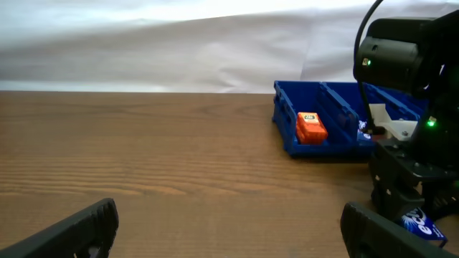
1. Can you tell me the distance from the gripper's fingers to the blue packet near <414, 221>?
roughly 11.0 in
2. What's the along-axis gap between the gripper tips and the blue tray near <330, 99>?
roughly 13.6 in
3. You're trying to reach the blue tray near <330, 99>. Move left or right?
right
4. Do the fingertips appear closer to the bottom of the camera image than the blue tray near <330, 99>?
yes
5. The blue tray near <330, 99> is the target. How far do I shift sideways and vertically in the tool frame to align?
6.8 in to the right, 2.6 in down
